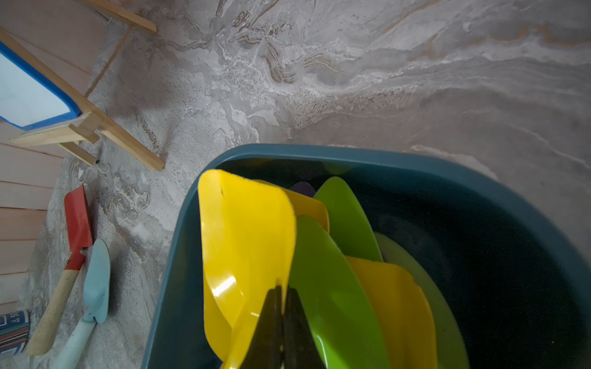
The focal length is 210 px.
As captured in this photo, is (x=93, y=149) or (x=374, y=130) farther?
(x=93, y=149)

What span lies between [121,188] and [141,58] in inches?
7.73

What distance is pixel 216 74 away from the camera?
23.6cm

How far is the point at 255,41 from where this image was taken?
215mm

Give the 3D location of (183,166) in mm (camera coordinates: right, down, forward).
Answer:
(-113, -17, 235)

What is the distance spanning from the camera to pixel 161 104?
0.279 metres

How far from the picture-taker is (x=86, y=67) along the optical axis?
43.7 cm

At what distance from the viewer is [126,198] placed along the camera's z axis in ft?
0.917

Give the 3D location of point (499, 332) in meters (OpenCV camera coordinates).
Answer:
(0.090, 0.058, 0.086)

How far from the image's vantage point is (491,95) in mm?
118

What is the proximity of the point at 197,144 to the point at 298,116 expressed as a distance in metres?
0.122

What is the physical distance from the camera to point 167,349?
0.406ft

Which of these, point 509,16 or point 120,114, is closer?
point 509,16

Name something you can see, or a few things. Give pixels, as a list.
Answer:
- big yellow plastic shovel (243, 236)

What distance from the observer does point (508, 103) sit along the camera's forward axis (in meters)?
0.114

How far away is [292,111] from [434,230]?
0.130 metres

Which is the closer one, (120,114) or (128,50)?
(120,114)

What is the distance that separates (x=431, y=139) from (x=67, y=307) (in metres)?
0.491
